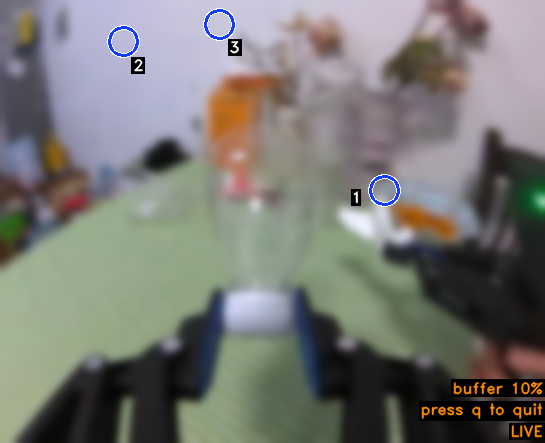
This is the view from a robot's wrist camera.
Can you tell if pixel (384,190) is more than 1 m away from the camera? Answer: no
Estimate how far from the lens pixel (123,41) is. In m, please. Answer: 0.863 m
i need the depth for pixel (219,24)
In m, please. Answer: 0.633 m
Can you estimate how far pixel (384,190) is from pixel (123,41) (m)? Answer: 1.264 m
